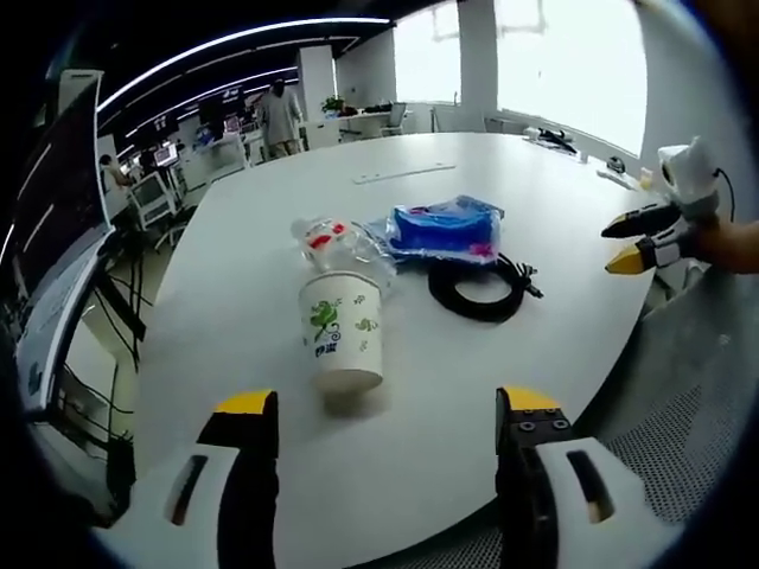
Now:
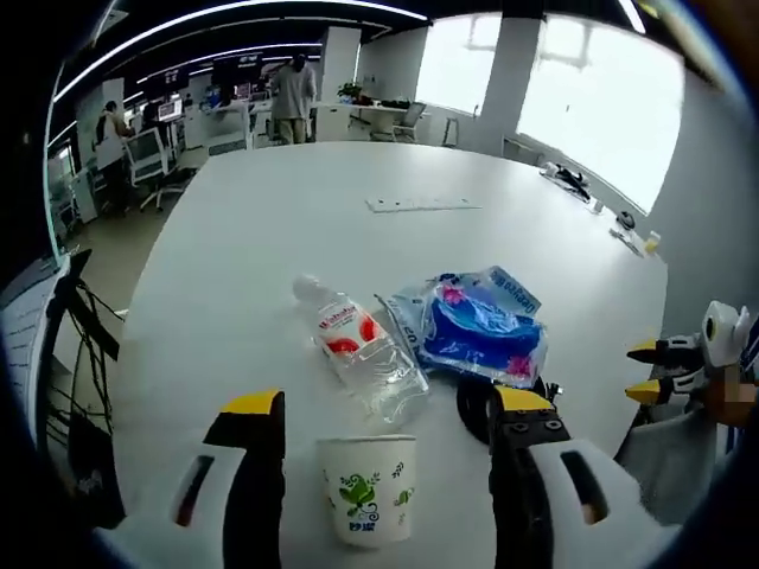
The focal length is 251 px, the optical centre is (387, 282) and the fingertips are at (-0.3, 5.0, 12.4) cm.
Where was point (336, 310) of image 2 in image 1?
[316, 224]
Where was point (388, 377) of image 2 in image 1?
[358, 258]
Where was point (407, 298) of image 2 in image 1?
[381, 224]
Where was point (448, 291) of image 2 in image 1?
[414, 212]
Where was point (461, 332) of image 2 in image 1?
[423, 229]
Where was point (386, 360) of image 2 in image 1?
[352, 243]
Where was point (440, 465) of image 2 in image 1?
[418, 334]
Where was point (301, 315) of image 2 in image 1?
[299, 249]
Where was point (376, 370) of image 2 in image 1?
[347, 251]
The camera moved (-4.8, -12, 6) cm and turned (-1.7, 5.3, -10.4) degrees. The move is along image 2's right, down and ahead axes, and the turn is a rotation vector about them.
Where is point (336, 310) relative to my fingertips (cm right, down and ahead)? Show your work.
Same point in image 1: (316, 224)
Lens distortion: small
Without the rotation = (316, 224) rotated by (1.7, -5.3, 10.4) degrees = (303, 200)
Parallax in y = 200 - 310 = -110 px
Pixels from centre = 200 - 282 = -82 px
Depth = (focal length * move down - pixels from centre * move ahead) / parallax = (251 * (-12) - (-82) * 6) / (-110) = (-3012 - (-492)) / (-110) = -2520 / (-110) = 22.9 cm
Right of the camera ≈ -4.7 cm
Down from the camera ≈ 2.7 cm
From the fingertips = (right, down, depth) - fingertips = (-4.7, 2.7, 22.9) - (-0.3, 5.0, 12.4) = (-4.4, -2.3, 10.5) cm
Would closing now pinch that exact spot? no
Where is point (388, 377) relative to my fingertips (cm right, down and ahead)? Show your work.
Same point in image 1: (358, 258)
Lens distortion: small
Without the rotation = (358, 258) rotated by (1.7, -5.3, 10.4) degrees = (340, 243)
Parallax in y = 243 - 377 = -134 px
Pixels from centre = 243 - 282 = -39 px
Depth = (focal length * move down - pixels from centre * move ahead) / parallax = (251 * (-12) - (-39) * 6) / (-134) = (-3012 - (-234)) / (-134) = -2778 / (-134) = 20.7 cm
Right of the camera ≈ 0.1 cm
Down from the camera ≈ 8.3 cm
From the fingertips = (right, down, depth) - fingertips = (0.1, 8.3, 20.7) - (-0.3, 5.0, 12.4) = (0.4, 3.3, 8.3) cm
Would closing now pinch that exact spot? no
